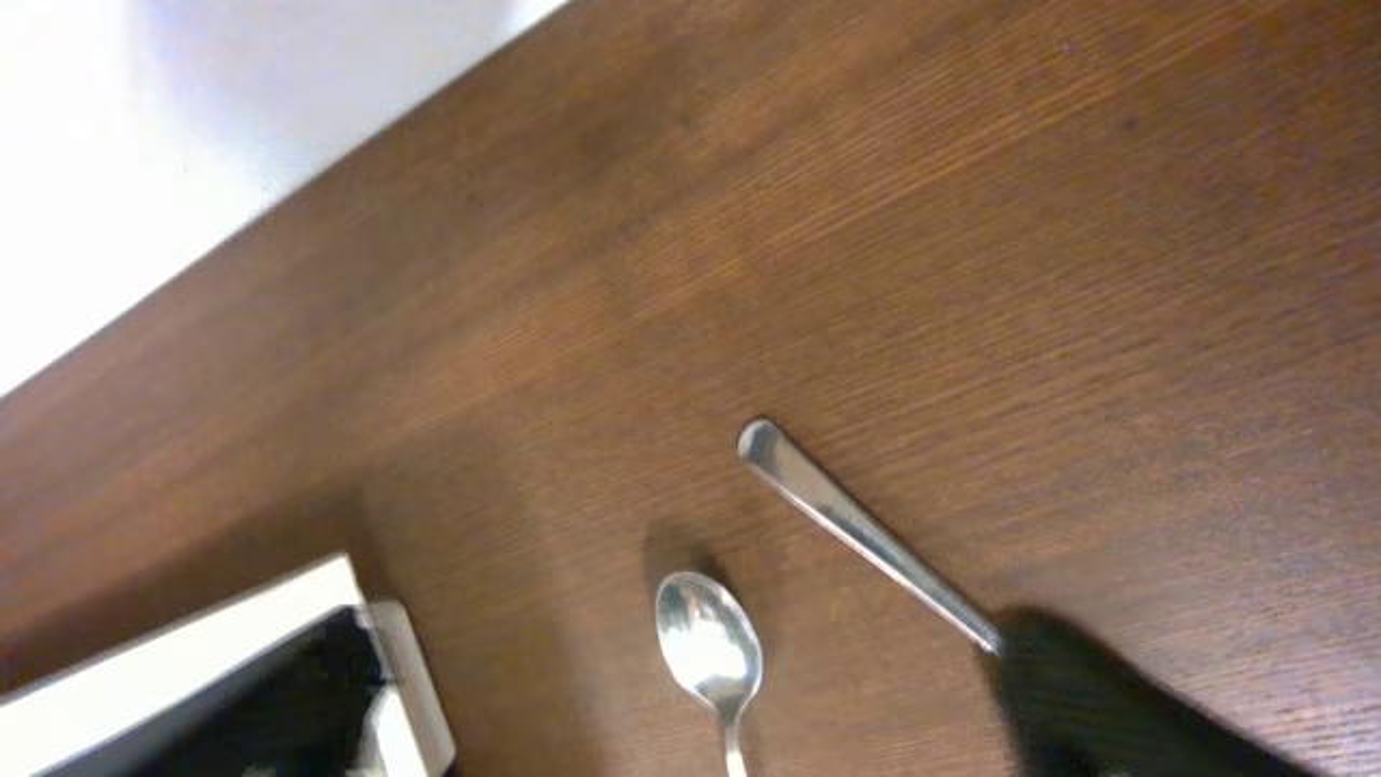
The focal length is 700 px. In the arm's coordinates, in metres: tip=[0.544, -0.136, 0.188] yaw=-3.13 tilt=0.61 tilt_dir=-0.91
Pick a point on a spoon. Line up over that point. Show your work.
Spoon: at (713, 648)
Going straight down, the gripper lands at: (877, 496)
Offset right in the image ≈ -0.066 m
Offset up in the image ≈ -0.064 m
Image right, in the arm's axes = (cos(yaw), sin(yaw)) = (cos(-3.13), sin(-3.13)) = (-1.000, -0.012)
Image up, in the arm's axes = (-sin(yaw), cos(yaw)) = (0.012, -1.000)
Move = offset right * image right + offset up * image up = -0.066 * (-1.000, -0.012) + (-0.064) * (0.012, -1.000) = (0.065, 0.065) m
Target = tip + move = (0.544, -0.136) + (0.065, 0.065) = (0.609, -0.071) m
Distance to move = sqrt(0.065^2 + 0.065^2) = 0.092 m
Lined up already (within 0.02 m)? 0.092 >= 0.02, so no
